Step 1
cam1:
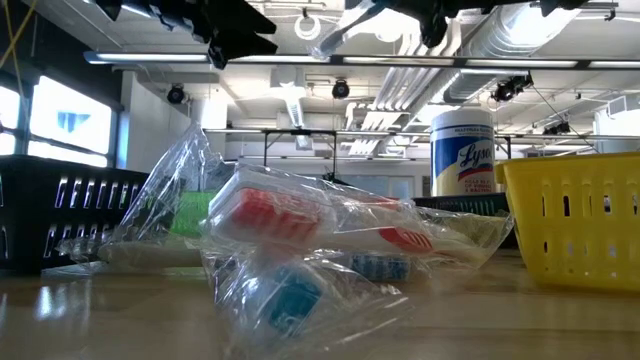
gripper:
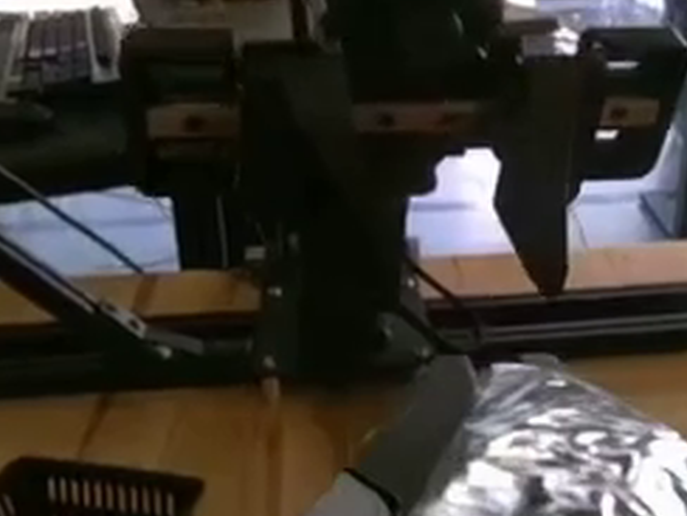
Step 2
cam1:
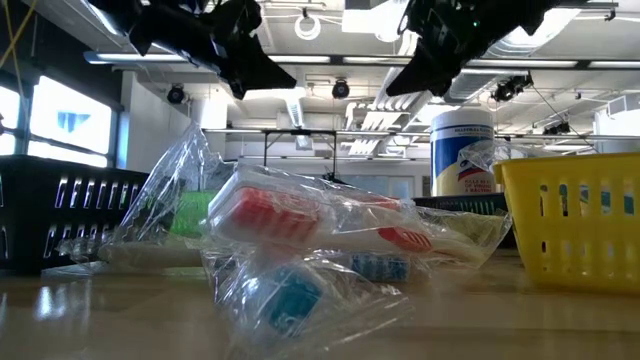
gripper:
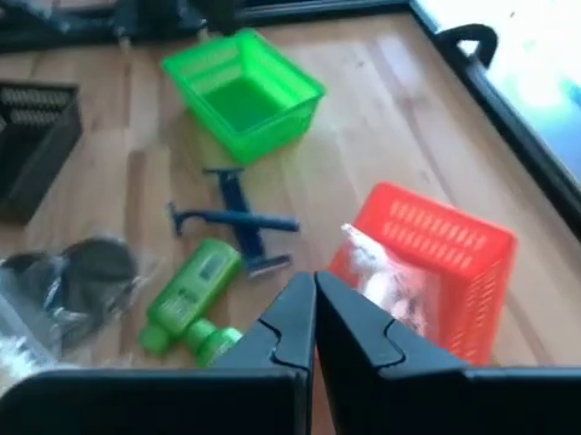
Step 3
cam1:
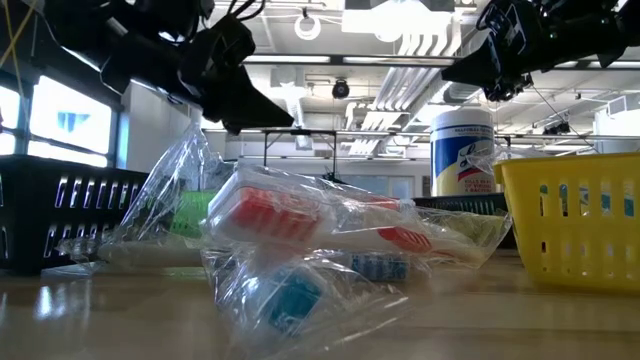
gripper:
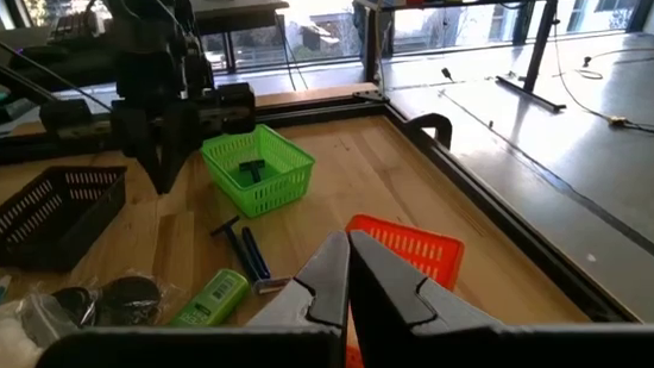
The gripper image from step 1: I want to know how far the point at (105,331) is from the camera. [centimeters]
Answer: 64.5
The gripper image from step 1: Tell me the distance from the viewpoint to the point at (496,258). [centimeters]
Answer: 80.0
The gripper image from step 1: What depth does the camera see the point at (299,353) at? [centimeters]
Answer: 65.0
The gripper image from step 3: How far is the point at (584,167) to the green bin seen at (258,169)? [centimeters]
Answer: 223.2
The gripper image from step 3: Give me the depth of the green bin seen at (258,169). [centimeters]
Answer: 58.9
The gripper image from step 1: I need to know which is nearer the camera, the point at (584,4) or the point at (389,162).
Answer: point at (389,162)
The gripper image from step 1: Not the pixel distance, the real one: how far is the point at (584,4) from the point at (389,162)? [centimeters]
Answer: 329.6
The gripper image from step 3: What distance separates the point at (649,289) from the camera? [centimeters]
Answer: 145.9
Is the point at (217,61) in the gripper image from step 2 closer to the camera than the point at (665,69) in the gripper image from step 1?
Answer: No.
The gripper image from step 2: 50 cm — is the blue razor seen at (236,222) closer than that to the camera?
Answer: Yes.
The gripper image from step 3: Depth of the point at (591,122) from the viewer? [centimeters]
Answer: 269.8
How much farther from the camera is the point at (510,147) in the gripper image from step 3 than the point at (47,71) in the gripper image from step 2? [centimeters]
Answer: 190.7
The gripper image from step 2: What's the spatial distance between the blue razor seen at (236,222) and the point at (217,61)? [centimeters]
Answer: 22.0
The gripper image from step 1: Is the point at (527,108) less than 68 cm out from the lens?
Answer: Yes.
